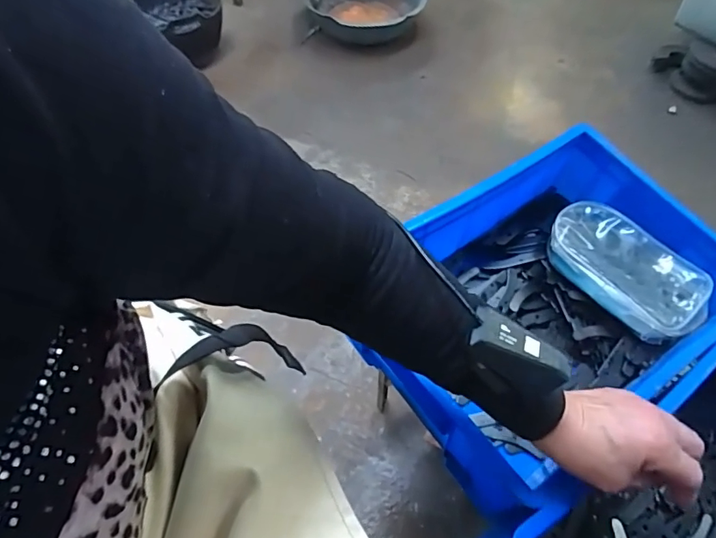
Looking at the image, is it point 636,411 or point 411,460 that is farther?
point 411,460

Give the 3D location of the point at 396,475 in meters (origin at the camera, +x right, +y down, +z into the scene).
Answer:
(0.093, 0.482, 1.141)

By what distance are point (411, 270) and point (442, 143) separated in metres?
1.358

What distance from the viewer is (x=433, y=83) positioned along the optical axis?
179.1 centimetres

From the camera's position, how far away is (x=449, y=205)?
0.563 meters

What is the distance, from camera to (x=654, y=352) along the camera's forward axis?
1.858 ft

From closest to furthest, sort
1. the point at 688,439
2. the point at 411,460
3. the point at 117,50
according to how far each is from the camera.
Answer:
the point at 117,50, the point at 688,439, the point at 411,460

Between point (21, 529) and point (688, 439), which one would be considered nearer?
point (21, 529)

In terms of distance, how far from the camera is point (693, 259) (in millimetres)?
578

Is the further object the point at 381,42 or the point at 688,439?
the point at 381,42

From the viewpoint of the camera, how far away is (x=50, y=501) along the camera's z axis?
0.171m

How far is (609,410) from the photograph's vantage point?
0.359 m

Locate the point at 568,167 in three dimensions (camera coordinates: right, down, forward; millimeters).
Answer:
(293, -141, 658)

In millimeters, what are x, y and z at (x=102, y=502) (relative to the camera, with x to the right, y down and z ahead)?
(-95, 87, 188)

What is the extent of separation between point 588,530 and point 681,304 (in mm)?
275

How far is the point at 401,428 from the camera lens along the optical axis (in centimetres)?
118.7

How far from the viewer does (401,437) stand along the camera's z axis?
1.180 meters

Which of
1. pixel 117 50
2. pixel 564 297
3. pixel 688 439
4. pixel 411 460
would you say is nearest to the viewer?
pixel 117 50

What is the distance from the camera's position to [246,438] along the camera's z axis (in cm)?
32.0

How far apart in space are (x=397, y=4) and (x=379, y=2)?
0.103 m

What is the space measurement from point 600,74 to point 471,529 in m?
1.773

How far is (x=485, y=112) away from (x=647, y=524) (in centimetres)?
142.7

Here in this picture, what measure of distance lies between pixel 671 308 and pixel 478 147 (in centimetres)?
110.0
